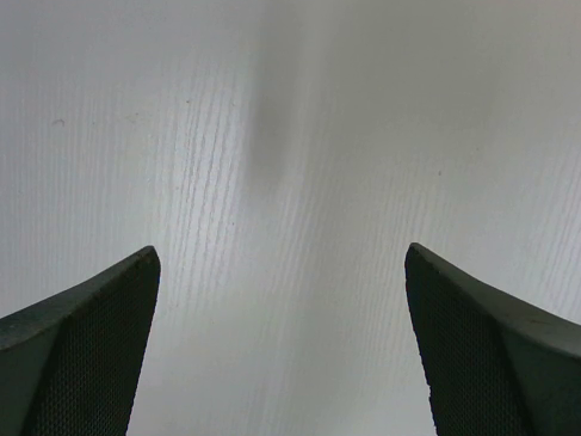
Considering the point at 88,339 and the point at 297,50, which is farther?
the point at 297,50

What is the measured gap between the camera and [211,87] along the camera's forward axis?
0.27 meters

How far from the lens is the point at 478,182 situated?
0.930 ft

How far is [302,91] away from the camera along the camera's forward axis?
0.882ft

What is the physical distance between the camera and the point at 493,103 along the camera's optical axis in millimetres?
271

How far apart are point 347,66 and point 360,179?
2.63 inches

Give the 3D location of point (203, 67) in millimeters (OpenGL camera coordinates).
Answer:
(-50, 87, -265)

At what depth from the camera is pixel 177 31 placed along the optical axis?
26.0 cm

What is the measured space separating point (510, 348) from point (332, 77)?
8.38 inches

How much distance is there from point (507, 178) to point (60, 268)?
0.932ft

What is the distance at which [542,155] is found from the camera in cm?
27.9

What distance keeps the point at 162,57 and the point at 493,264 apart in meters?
0.24

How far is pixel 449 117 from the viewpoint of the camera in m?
0.27

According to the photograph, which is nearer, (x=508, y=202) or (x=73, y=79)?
(x=73, y=79)

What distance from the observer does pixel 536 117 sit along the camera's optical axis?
27.4 cm

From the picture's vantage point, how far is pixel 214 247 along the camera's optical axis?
0.962 feet

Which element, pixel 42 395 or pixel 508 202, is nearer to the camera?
pixel 42 395

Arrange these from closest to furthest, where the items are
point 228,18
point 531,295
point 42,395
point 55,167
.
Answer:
1. point 42,395
2. point 228,18
3. point 55,167
4. point 531,295

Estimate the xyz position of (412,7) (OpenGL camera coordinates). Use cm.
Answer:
(6.8, 11.8, -25.7)

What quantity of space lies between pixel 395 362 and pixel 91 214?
0.22 m

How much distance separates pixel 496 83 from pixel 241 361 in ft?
0.77

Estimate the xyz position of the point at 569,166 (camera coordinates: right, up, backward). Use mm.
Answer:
(168, 31, -281)

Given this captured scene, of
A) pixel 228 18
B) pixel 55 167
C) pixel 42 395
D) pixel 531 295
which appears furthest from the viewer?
pixel 531 295
